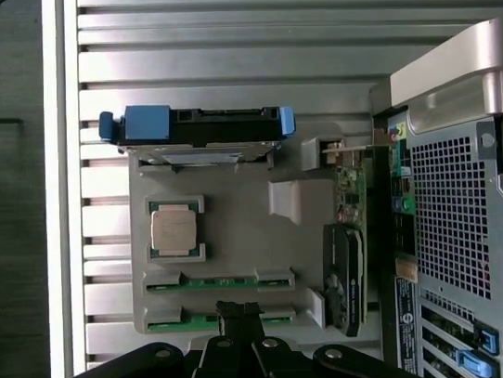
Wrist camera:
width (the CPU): 1.7 inches
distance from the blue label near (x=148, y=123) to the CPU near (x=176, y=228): 6.2 inches
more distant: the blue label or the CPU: the CPU
